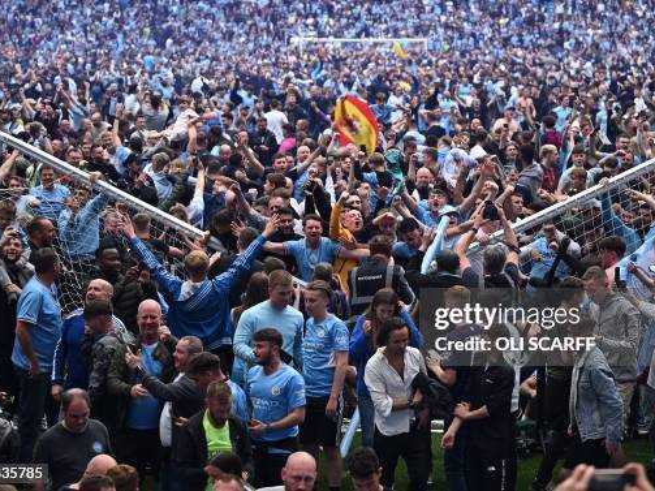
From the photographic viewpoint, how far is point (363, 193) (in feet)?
46.6

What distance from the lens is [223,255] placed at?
11518mm

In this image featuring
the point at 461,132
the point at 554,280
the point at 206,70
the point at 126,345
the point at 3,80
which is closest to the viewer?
the point at 126,345

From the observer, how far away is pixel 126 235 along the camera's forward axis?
1129 cm

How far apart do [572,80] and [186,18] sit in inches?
845

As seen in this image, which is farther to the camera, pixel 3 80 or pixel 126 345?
pixel 3 80

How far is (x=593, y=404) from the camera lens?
963 centimetres

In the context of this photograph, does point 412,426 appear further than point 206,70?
No

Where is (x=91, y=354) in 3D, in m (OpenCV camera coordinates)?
(-1.38, 0.64, 9.67)

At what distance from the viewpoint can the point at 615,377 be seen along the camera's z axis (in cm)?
1050

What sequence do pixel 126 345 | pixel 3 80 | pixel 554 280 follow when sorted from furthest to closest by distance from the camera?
pixel 3 80 > pixel 554 280 > pixel 126 345

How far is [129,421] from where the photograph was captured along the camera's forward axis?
9.55 metres

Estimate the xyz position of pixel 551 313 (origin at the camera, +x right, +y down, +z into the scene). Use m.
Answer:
(1.43, 0.43, 10.51)

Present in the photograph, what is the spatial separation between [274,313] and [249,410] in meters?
0.77

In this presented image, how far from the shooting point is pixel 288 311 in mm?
10011

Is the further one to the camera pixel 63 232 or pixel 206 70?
pixel 206 70

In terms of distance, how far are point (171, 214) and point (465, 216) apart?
254 centimetres

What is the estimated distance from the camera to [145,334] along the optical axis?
31.6 feet

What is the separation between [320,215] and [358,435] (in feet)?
6.49

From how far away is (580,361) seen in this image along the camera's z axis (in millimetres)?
9686

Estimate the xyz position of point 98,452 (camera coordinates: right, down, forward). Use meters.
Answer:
(-1.20, 1.08, 8.62)

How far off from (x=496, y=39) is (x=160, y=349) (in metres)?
44.0

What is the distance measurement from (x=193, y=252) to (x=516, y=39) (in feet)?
140
